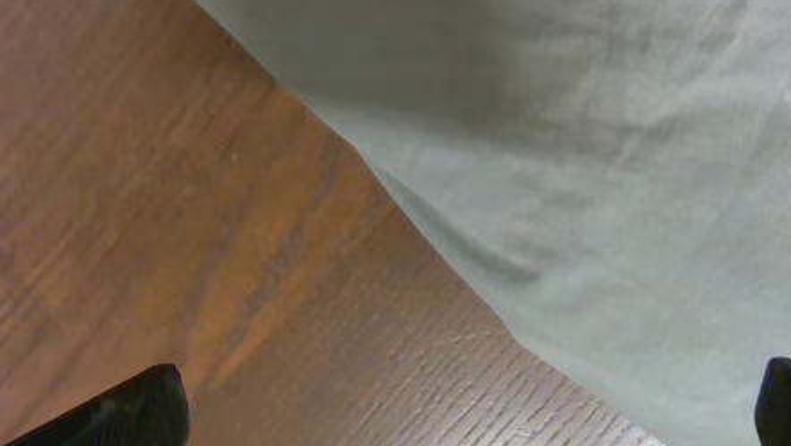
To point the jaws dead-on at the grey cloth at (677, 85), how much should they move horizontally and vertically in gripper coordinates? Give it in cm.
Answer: 7 right and 3 up
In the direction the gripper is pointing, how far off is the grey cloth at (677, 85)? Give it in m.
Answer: 0.11
